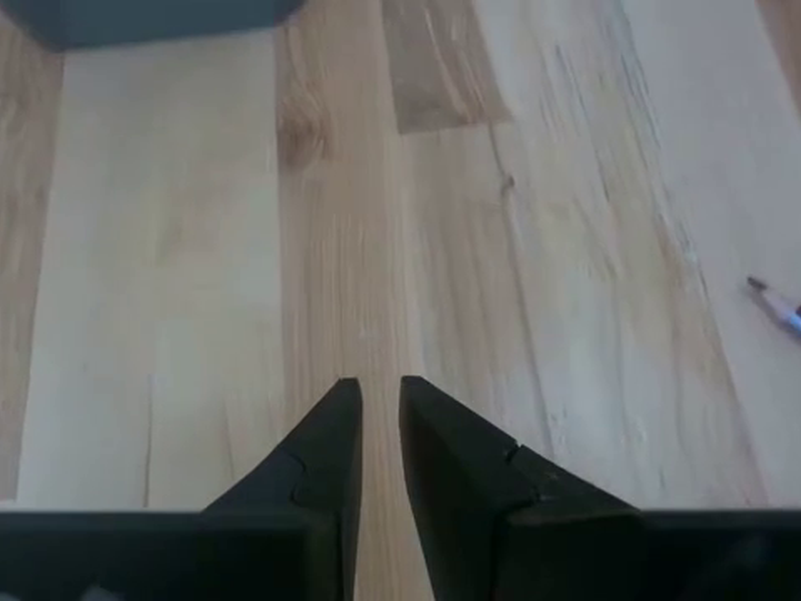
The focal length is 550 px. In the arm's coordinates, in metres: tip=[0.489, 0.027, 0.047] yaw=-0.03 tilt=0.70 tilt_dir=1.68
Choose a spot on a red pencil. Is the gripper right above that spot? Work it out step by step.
Red pencil: pixel (791, 314)
Spot straight below the gripper: (380, 426)
Offset right in the image ≈ 0.122 m
Offset up in the image ≈ 0.031 m
Image right, in the arm's axes = (cos(yaw), sin(yaw)) = (cos(-0.03), sin(-0.03)) = (1.000, -0.030)
Image up, in the arm's axes = (-sin(yaw), cos(yaw)) = (0.030, 1.000)
Move = offset right × image right + offset up × image up = 0.122 × (1.000, -0.030) + 0.031 × (0.030, 1.000) = (0.123, 0.027) m
Goal = tip + move = (0.489, 0.027) + (0.123, 0.027) = (0.612, 0.054) m
Distance to move = √(0.123² + 0.027²) = 0.126 m
Lined up (within 0.02 m)? 0.126 ≥ 0.02, so no
